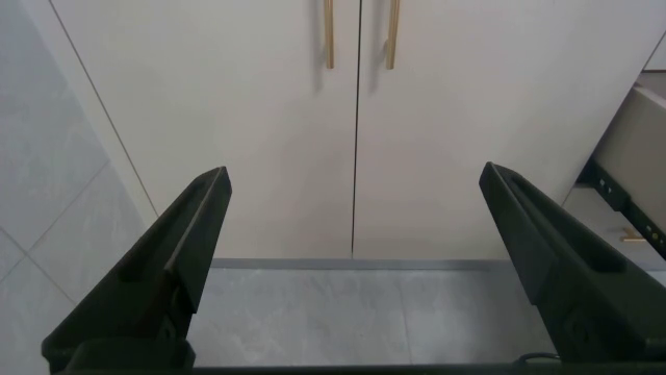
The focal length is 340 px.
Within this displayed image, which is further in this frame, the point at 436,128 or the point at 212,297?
the point at 212,297

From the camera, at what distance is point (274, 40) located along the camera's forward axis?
1.408ft

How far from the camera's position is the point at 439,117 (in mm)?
504

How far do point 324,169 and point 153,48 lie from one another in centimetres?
29.8

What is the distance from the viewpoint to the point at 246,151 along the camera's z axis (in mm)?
548

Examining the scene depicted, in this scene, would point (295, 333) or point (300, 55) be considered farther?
point (295, 333)

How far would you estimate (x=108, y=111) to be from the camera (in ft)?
1.643

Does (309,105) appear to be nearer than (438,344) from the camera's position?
Yes

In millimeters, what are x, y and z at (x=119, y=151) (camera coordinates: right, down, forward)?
(-343, -64, 548)

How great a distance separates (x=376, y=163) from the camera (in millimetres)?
564

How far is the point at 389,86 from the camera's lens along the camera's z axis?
0.471 metres

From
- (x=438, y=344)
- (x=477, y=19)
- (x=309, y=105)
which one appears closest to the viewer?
(x=477, y=19)

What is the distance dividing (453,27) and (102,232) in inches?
23.81

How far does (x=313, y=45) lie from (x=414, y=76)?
14.2 cm

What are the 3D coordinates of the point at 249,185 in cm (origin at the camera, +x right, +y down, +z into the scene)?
(-14.3, -0.9, 59.9)

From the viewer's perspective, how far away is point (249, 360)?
2.282 ft

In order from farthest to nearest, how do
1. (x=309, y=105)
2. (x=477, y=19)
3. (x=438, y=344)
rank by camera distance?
1. (x=438, y=344)
2. (x=309, y=105)
3. (x=477, y=19)

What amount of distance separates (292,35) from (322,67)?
2.14 inches

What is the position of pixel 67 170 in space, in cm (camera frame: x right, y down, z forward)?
(-37.5, -3.0, 47.9)

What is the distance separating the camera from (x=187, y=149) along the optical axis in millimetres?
547

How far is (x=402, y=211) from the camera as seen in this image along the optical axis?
0.644 metres

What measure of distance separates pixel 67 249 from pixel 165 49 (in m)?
0.317

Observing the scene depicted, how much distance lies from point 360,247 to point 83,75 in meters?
0.554
